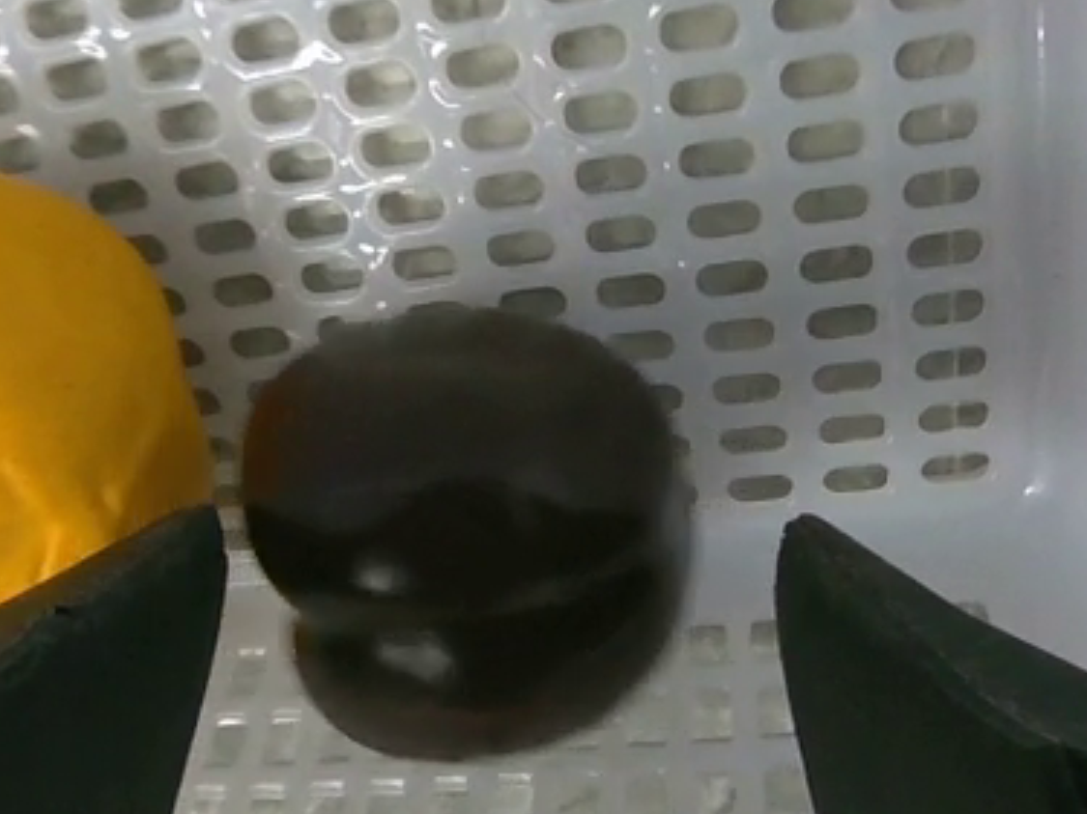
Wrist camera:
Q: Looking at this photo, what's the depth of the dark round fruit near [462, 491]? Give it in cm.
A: Close to 13.4 cm.
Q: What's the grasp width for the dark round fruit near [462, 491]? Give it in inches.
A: Something like 2.1 in.
